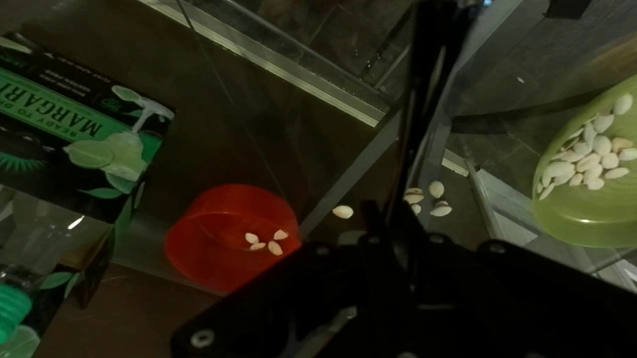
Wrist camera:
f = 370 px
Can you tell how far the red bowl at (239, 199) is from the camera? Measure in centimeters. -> 30
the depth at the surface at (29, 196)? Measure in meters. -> 0.18
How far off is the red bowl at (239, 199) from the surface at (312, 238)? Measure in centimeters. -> 12
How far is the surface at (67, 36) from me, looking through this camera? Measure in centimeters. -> 24
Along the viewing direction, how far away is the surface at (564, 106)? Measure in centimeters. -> 28
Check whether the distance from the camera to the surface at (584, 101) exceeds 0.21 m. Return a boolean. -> true
